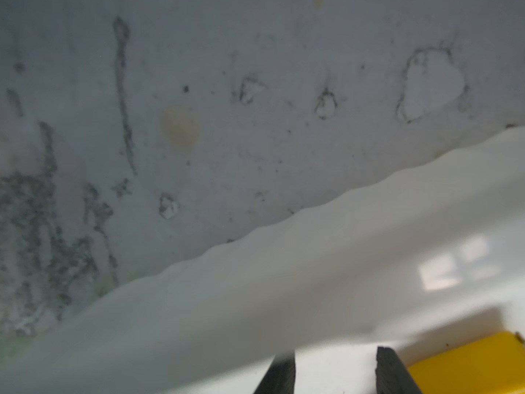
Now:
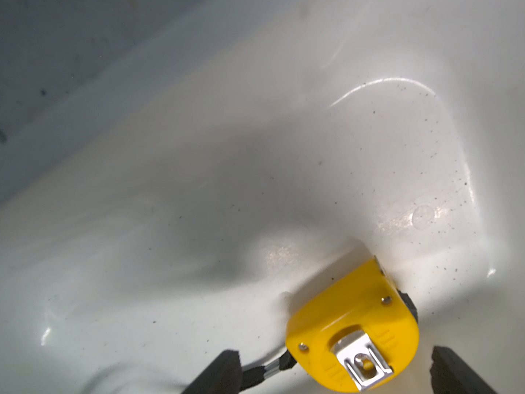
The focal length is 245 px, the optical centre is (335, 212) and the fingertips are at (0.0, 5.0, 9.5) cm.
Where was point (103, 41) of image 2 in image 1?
[270, 38]
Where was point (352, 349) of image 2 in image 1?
out of view
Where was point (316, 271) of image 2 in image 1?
[428, 331]
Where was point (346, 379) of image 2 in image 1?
out of view
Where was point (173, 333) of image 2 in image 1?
[252, 372]
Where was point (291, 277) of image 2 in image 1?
[399, 335]
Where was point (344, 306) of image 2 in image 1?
[476, 391]
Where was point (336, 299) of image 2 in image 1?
[456, 373]
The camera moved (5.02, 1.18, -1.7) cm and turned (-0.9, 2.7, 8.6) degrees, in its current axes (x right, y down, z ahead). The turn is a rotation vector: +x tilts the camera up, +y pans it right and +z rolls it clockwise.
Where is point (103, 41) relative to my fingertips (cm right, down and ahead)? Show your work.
In image 1: (270, 38)
Lens distortion: small
Without the rotation = (270, 38) rotated by (0.9, -2.7, -8.6) degrees = (230, 42)
Shift in x = 230 − 103 = 127 px
Pixels from centre = 230 − 335 = -105 px
Depth = (focal length × move right − pixels from centre × move ahead) / shift = (245 × 5.02 − (-105) × (-1.7)) / 127 = (1229.9 − 178.5) / 127 = 1051.4 / 127 = 8.3 cm
Right of the camera ≈ -7.8 cm
Down from the camera ≈ -5.5 cm
Offset = (right, down, depth) − fingertips = (-7.8, -5.5, 8.3) − (0.0, 5.0, 9.5) = (-7.8, -10.5, -1.2) cm
Is that point where the fingertips would close? no
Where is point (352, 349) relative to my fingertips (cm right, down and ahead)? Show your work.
In image 1: out of view, so can't triangulate
Estimated depth ≈ 11.0 cm
Right of the camera ≈ 0.8 cm
Down from the camera ≈ 5.7 cm
Offset = (right, down, depth) − fingertips = (0.8, 5.7, 11.0) − (0.0, 5.0, 9.5) = (0.8, 0.7, 1.5) cm
Is that point where the fingertips would close? maybe
